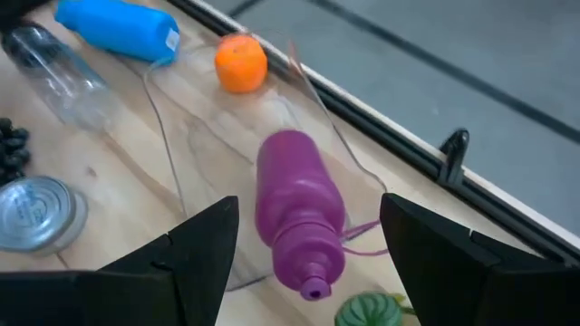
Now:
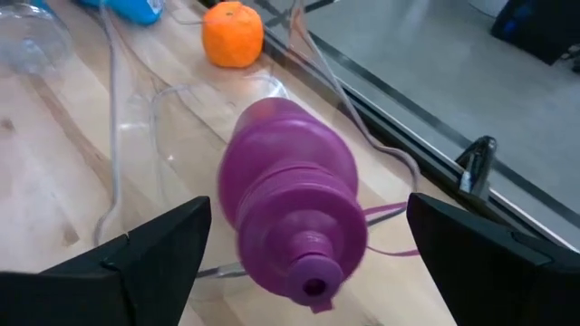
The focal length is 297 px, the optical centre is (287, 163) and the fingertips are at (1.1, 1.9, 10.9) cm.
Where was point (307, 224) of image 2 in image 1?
[311, 259]
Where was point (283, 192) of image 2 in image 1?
[297, 244]
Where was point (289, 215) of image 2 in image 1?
[301, 255]
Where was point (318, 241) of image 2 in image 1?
[317, 268]
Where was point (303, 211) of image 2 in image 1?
[308, 252]
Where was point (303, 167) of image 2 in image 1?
[308, 223]
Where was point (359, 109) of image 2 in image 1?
[353, 117]
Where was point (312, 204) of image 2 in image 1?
[313, 248]
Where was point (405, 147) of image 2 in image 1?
[391, 145]
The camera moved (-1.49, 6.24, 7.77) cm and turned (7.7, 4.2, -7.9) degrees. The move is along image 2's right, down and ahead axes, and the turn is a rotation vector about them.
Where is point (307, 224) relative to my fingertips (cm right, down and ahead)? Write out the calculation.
In image 1: (311, 259)
Lens distortion: small
Without the rotation = (311, 259) rotated by (-7.7, -4.2, 7.9) degrees = (273, 306)
Parallax in y = 306 - 224 = 82 px
Pixels from centre = 306 - 163 = 143 px
Depth = (focal length * move down - pixels from centre * move ahead) / parallax = (297 * 6.24 - 143 * 7.77) / 82 = (1853.28 - 1111.11) / 82 = 742.17 / 82 = 9.1 cm
Right of the camera = (x - centre x) * depth / focal length = (307 - 287) * 9.1 / 297 = 0.6 cm
Down from the camera = (y - centre y) * depth / focal length = (224 - 163) * 9.1 / 297 = 1.9 cm
Offset = (right, down, depth) - fingertips = (0.6, 1.9, 9.1) - (1.1, 1.9, 10.9) = (-0.5, 0.0, -1.8) cm
Between the fingers? yes
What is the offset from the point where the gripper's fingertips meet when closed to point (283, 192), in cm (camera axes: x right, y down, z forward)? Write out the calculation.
In image 1: (297, 244)
Lens distortion: small
Without the rotation = (297, 244) rotated by (-7.7, -4.2, 7.9) degrees = (261, 288)
Parallax in y = 288 - 192 = 96 px
Pixels from centre = 288 - 163 = 125 px
Depth = (focal length * move down - pixels from centre * move ahead) / parallax = (297 * 6.24 - 125 * 7.77) / 96 = (1853.28 - 971.25) / 96 = 882.03 / 96 = 9.2 cm
Right of the camera = (x - centre x) * depth / focal length = (283 - 287) * 9.2 / 297 = -0.1 cm
Down from the camera = (y - centre y) * depth / focal length = (192 - 163) * 9.2 / 297 = 0.9 cm
Offset = (right, down, depth) - fingertips = (-0.1, 0.9, 9.2) - (1.1, 1.9, 10.9) = (-1.2, -1.0, -1.7) cm
Between the fingers? maybe
